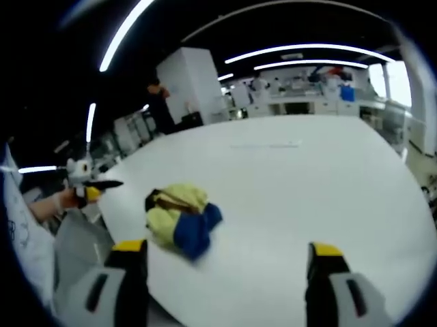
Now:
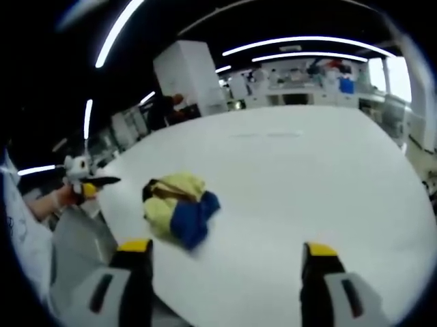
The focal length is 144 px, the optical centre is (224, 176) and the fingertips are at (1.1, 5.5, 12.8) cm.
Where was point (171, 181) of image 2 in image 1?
[174, 192]
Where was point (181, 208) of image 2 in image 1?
[184, 220]
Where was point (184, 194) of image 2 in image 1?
[187, 206]
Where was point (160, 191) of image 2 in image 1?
[163, 202]
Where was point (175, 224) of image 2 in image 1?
[178, 235]
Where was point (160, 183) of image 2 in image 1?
[163, 194]
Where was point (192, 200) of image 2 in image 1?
[195, 212]
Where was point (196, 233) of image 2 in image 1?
[198, 244]
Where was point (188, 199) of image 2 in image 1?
[191, 211]
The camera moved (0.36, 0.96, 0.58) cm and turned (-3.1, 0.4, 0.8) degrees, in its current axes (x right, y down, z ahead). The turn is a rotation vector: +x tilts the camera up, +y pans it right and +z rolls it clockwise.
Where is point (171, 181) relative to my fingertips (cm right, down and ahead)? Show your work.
In image 1: (174, 192)
Lens distortion: small
With the camera's turn undone = (174, 192) rotated by (3.1, -0.4, -0.8) degrees = (173, 185)
Parallax in y = 185 - 181 = 4 px, too small to triangulate
Depth ≈ 33.0 cm
Right of the camera ≈ -13.0 cm
Down from the camera ≈ 1.3 cm
From the fingertips = (right, down, depth) - fingertips = (-13.0, 1.3, 33.0) - (1.1, 5.5, 12.8) = (-14.1, -4.2, 20.2) cm
Between the fingers? no
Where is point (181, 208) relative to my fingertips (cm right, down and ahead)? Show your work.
In image 1: (184, 220)
Lens distortion: small
With the camera's turn undone = (184, 220) rotated by (3.1, -0.4, -0.8) degrees = (184, 212)
Parallax in y = 212 - 208 = 4 px, too small to triangulate
Depth ≈ 24.3 cm
Right of the camera ≈ -7.6 cm
Down from the camera ≈ 5.8 cm
From the fingertips = (right, down, depth) - fingertips = (-7.6, 5.8, 24.3) - (1.1, 5.5, 12.8) = (-8.7, 0.3, 11.5) cm
Between the fingers? no
